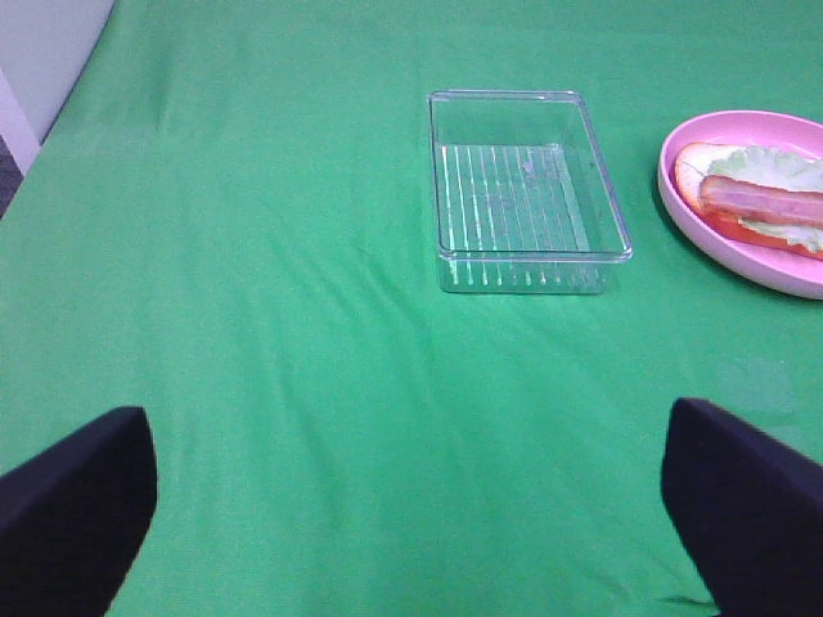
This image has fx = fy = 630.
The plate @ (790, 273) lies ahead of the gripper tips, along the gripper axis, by 319 millimetres.
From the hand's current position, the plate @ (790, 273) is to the right.
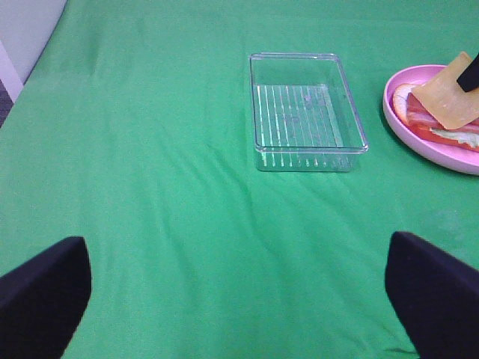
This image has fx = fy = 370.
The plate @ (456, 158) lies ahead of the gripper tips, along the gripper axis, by 323 millimetres.
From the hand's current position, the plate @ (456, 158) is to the right.
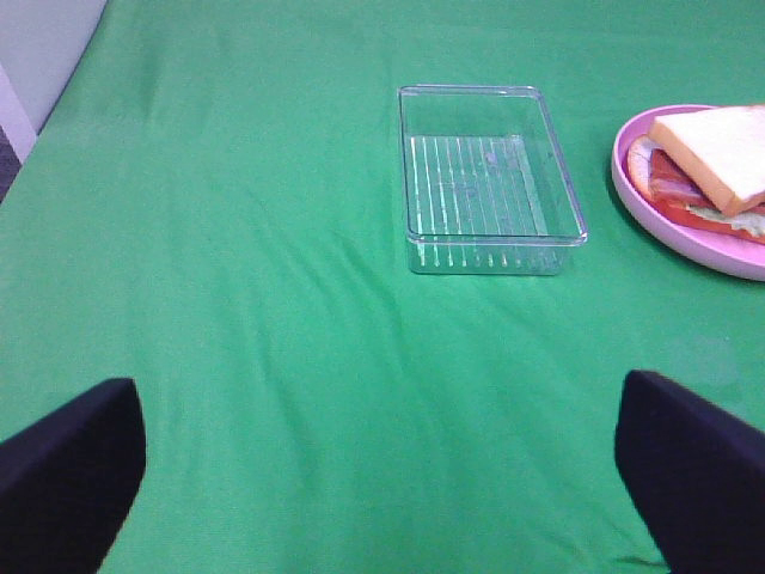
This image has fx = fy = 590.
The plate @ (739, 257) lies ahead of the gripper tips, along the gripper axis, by 322 millimetres.
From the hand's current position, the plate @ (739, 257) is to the right.
